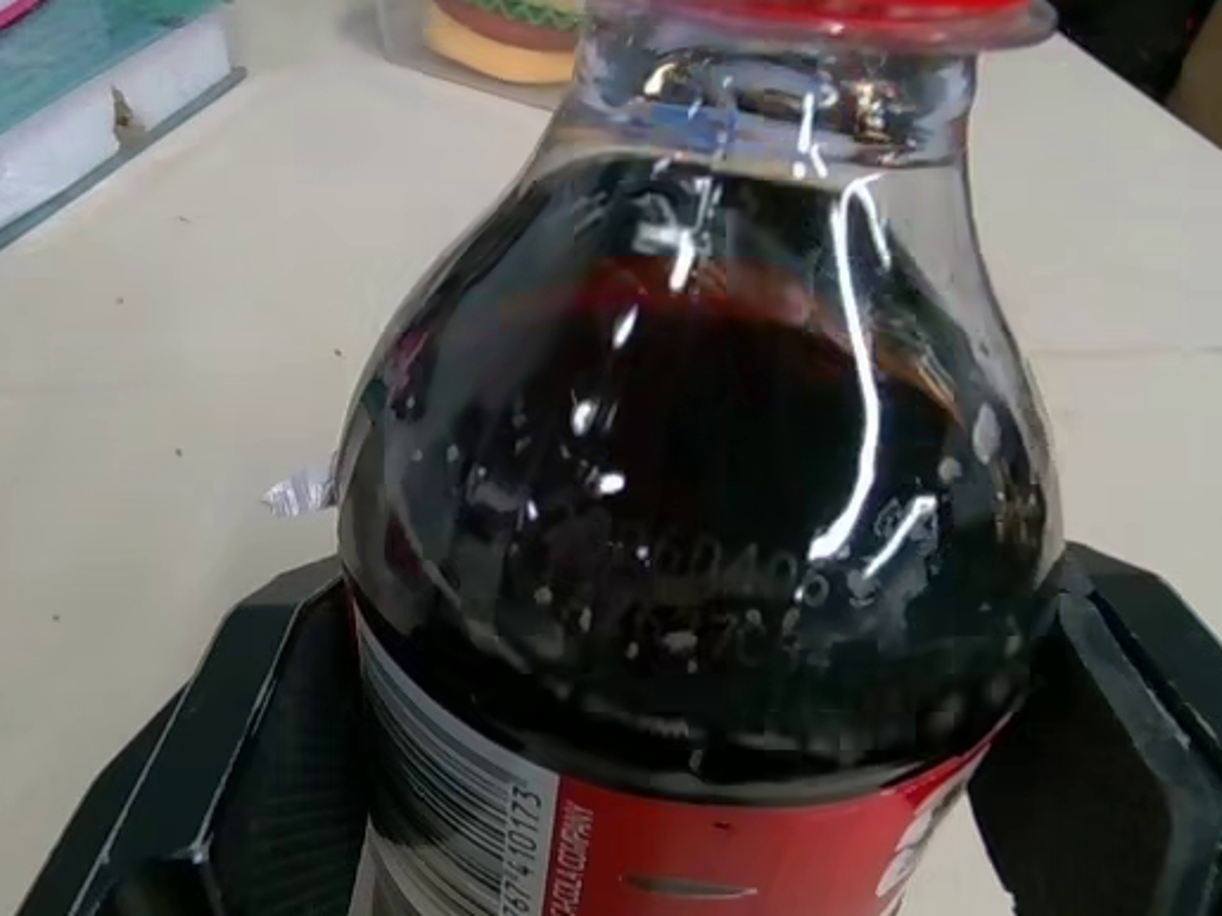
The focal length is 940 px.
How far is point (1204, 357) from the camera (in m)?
0.30
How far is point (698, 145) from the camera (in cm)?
6.4
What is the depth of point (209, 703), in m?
0.07
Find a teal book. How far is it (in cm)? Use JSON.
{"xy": [81, 84], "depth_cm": 31.4}
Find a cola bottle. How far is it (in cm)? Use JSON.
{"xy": [634, 784], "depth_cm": 6.1}
